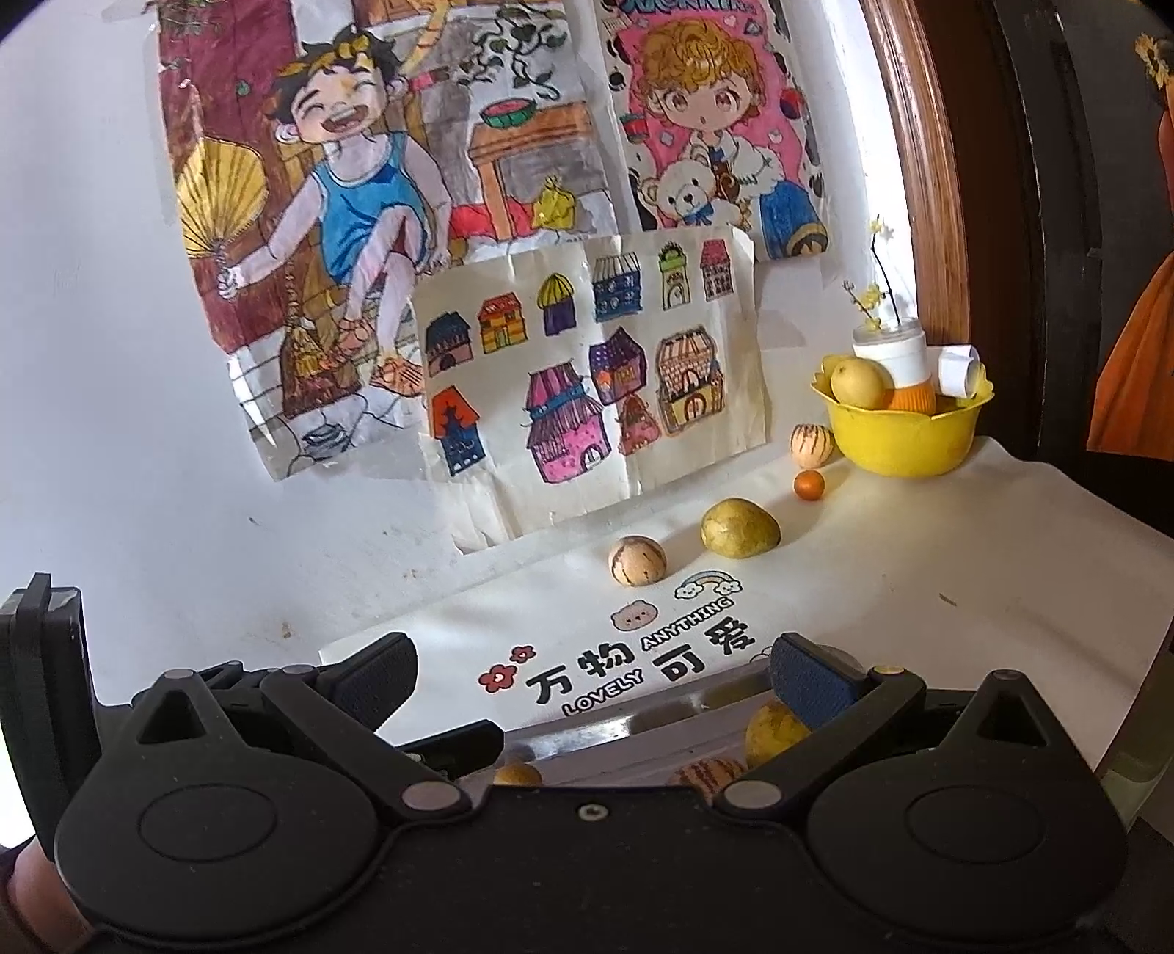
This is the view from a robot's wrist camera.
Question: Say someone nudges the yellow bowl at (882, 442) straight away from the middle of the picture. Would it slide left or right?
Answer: Right

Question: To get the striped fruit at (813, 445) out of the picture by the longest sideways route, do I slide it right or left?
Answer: Left

